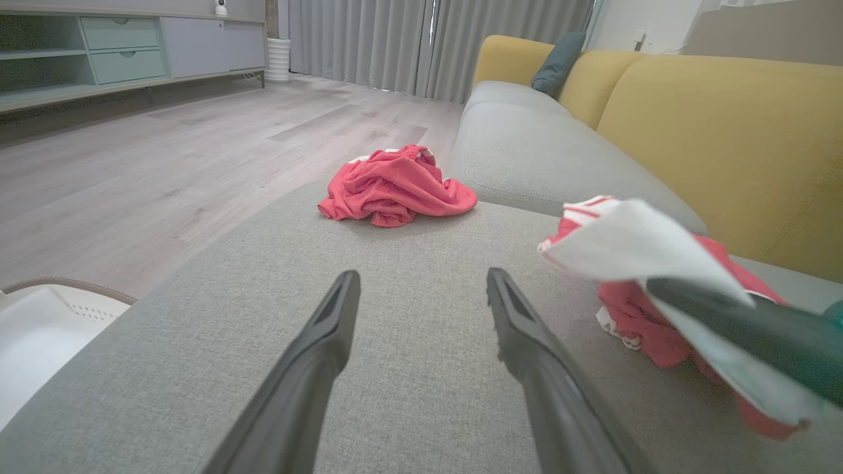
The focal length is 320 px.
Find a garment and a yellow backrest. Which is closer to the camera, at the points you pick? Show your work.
Garment: at (387, 186), depth ≈ 35.1 cm
Yellow backrest: at (727, 122), depth ≈ 71.7 cm
Comparison: 35.1 < 71.7
Answer: garment
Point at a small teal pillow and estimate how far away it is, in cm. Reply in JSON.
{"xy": [548, 79], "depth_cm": 214.2}
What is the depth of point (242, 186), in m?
1.203
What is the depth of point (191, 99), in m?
2.085
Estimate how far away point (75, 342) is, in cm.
48.6
